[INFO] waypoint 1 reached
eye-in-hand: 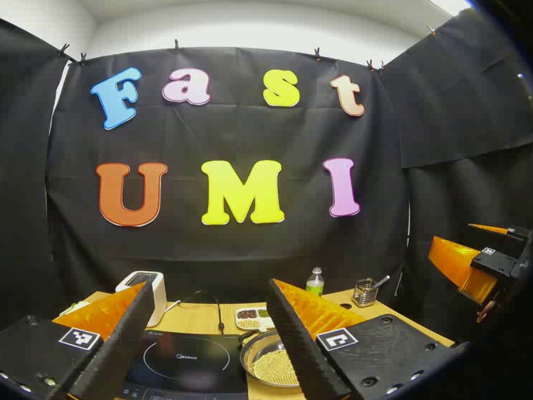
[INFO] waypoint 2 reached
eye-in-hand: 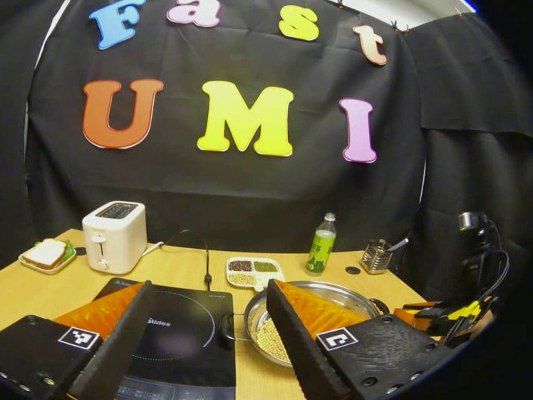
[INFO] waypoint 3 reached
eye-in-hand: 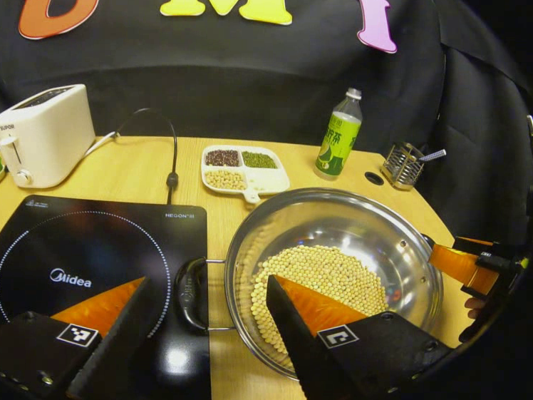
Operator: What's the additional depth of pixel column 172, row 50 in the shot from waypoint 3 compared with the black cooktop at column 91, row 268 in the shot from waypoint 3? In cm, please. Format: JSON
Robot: {"estimate_cm": 25.7}
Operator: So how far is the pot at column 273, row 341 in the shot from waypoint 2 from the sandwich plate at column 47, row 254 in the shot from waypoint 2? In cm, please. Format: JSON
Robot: {"estimate_cm": 55.3}
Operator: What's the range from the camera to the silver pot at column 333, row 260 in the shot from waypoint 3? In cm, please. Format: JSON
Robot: {"estimate_cm": 27.2}
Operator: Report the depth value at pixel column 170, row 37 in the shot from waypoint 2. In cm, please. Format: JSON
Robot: {"estimate_cm": 60.4}
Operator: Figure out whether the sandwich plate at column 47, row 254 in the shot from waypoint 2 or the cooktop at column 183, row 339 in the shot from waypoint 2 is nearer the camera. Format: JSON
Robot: {"estimate": "cooktop"}
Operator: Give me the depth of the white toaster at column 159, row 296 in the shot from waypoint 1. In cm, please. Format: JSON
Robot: {"estimate_cm": 61.2}
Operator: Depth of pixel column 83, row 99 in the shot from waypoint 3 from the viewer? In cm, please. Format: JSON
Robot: {"estimate_cm": 30.0}
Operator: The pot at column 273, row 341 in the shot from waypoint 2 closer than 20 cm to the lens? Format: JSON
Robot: {"estimate": false}
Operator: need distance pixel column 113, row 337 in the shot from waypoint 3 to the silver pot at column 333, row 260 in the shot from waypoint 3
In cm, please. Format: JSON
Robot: {"estimate_cm": 25.4}
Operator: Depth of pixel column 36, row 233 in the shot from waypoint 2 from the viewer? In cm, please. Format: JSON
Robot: {"estimate_cm": 55.6}
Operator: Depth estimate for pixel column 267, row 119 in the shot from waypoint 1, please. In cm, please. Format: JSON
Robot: {"estimate_cm": 98.0}
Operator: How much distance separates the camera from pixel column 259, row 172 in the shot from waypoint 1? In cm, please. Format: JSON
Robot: {"estimate_cm": 96.1}
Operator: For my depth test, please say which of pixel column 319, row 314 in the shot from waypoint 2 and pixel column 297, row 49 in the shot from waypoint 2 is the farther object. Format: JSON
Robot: {"estimate": "pixel column 297, row 49 in the shot from waypoint 2"}
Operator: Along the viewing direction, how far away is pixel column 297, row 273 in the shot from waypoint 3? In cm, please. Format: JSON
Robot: {"estimate_cm": 24.6}
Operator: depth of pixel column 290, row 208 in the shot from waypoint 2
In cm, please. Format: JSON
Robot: {"estimate_cm": 86.1}
